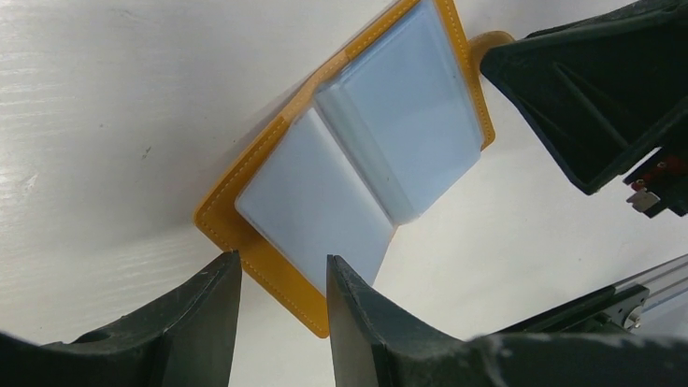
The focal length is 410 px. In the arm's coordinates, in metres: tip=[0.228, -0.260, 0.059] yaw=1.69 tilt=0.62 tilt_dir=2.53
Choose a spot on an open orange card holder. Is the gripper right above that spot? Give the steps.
Open orange card holder: at (401, 109)
Spot straight below the gripper: (264, 237)
Offset right in the image ~ 0.078 m
Offset up in the image ~ 0.042 m
Image right, in the arm's axes = (cos(yaw), sin(yaw)) = (cos(1.69), sin(1.69)) = (-0.119, 0.993)
Image up, in the arm's axes = (-sin(yaw), cos(yaw)) = (-0.993, -0.119)
Move = offset right * image right + offset up * image up = 0.078 * (-0.119, 0.993) + 0.042 * (-0.993, -0.119) = (-0.051, 0.072) m
Goal = tip + move = (0.228, -0.260) + (-0.051, 0.072) = (0.177, -0.188) m
Length of the move = sqrt((-0.051)**2 + 0.072**2) = 0.088 m
Lined up (within 0.02 m)? 0.088 >= 0.02, so no
